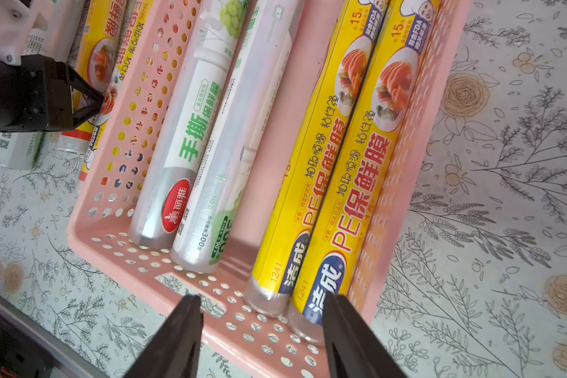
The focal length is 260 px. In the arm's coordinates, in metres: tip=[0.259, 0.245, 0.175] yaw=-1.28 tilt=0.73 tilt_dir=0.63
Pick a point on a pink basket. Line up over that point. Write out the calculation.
Pink basket: pixel (255, 340)
Where the gripper would land: (305, 265)
Offset right in the picture ≈ -0.035 m
Offset up in the picture ≈ -0.047 m
Picture right, in the arm's axes = (cos(yaw), sin(yaw)) = (cos(-1.28), sin(-1.28)) = (0.287, -0.958)
Picture up, in the arm's axes = (-sin(yaw), cos(yaw)) = (0.958, 0.287)
Move = offset right × picture right + offset up × picture up = -0.035 × (0.287, -0.958) + (-0.047) × (0.958, 0.287) = (-0.055, 0.020) m
Goal = tip + move = (0.259, 0.245) + (-0.055, 0.020) = (0.204, 0.265) m
Distance to move = √((-0.055)² + 0.020²) = 0.059 m
Already lined up (within 0.02 m)? 0.059 ≥ 0.02, so no
